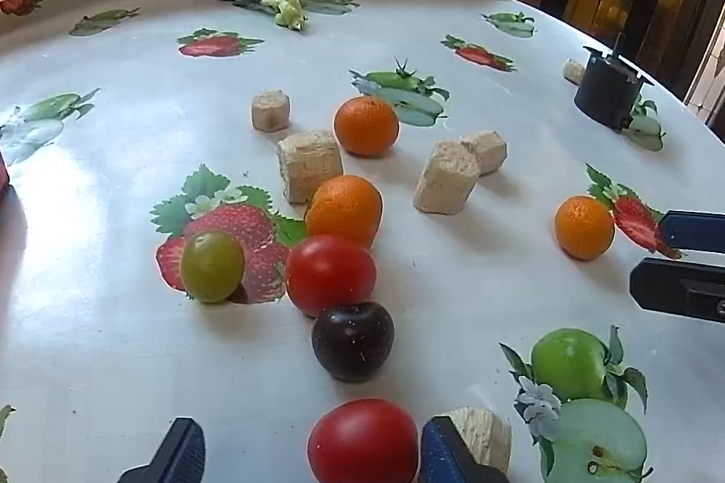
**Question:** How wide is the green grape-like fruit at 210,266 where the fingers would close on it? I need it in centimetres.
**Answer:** about 2.5 centimeters

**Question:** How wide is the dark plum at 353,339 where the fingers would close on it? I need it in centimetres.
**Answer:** about 2.8 centimeters

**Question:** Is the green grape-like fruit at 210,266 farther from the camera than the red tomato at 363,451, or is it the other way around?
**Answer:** the green grape-like fruit

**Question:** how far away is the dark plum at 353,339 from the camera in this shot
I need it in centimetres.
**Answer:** about 14.5 centimeters

